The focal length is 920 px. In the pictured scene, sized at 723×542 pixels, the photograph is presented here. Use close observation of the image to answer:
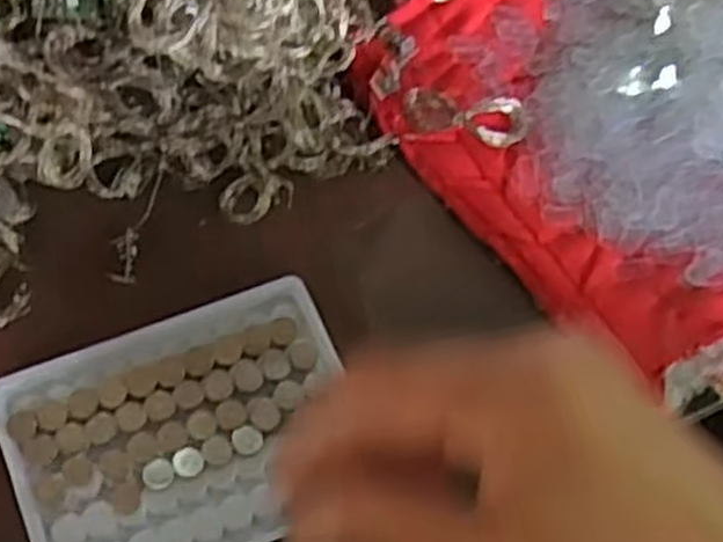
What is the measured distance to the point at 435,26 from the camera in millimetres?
433

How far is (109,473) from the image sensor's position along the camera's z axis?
32.1 cm

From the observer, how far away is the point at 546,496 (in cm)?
22.1

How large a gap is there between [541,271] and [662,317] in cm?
5.1

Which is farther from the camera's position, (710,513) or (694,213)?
(694,213)

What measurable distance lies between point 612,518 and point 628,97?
0.812ft

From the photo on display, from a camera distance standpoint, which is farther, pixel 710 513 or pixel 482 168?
pixel 482 168

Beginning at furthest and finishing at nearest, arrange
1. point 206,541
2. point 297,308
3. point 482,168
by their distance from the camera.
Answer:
point 482,168
point 297,308
point 206,541

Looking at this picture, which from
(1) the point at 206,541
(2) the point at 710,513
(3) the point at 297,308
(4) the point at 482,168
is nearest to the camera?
(2) the point at 710,513

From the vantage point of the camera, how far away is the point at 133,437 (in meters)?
0.323

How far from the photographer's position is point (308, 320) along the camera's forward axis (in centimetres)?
36.2

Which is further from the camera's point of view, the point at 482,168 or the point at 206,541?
the point at 482,168

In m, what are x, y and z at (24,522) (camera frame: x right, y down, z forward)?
(-0.119, 0.089, 0.308)

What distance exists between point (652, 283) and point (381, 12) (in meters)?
0.168

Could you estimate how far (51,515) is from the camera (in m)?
0.317

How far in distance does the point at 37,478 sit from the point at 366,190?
0.583 feet

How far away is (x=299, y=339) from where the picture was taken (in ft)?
1.169

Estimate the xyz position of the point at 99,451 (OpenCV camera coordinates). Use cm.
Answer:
(-9.6, 6.6, 32.3)

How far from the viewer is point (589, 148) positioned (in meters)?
0.413

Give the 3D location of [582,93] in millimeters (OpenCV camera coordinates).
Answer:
(94, -77, 422)

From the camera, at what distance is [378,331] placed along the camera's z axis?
380mm

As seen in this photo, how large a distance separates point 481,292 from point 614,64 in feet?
0.399

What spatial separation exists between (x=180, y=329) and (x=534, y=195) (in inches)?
6.30
